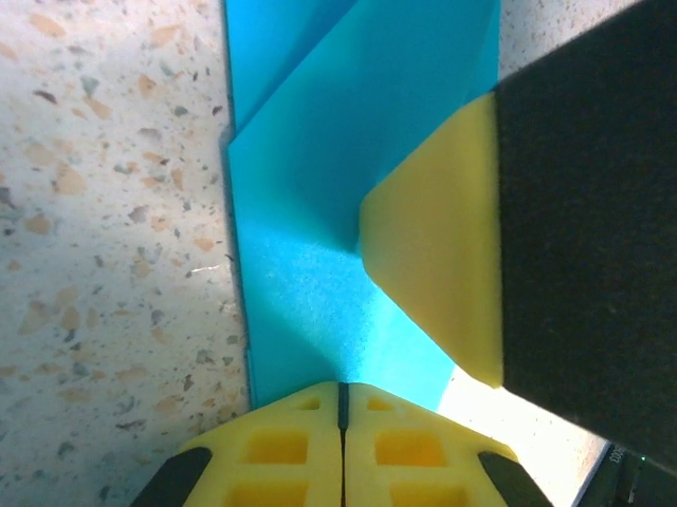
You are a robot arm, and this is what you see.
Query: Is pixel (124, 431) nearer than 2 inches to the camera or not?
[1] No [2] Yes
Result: 1
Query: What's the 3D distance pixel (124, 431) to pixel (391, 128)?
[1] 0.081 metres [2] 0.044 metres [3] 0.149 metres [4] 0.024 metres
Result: 1
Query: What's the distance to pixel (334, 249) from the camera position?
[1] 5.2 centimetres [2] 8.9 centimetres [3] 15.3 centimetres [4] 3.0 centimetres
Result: 2
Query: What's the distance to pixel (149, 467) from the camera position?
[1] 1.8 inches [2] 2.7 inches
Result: 2
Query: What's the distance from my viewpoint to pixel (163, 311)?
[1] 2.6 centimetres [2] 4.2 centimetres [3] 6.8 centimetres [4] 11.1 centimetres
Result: 3
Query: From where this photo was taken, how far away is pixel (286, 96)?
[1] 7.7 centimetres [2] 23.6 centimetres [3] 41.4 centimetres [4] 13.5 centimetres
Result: 1
